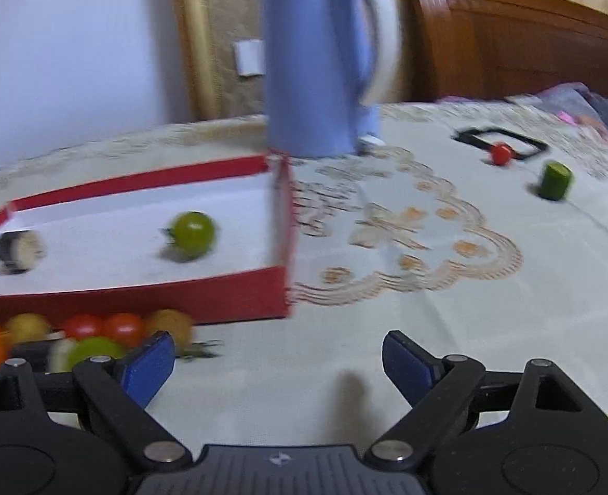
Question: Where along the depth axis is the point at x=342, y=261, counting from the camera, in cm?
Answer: Roughly 26.2 cm.

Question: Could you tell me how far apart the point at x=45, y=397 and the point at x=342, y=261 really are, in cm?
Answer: I'd say 20.9 cm.

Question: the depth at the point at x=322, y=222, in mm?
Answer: Maybe 309 mm.

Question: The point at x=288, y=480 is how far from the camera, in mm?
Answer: Around 50 mm.

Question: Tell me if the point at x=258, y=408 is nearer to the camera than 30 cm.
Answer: yes

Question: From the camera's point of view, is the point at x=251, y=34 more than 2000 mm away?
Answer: no

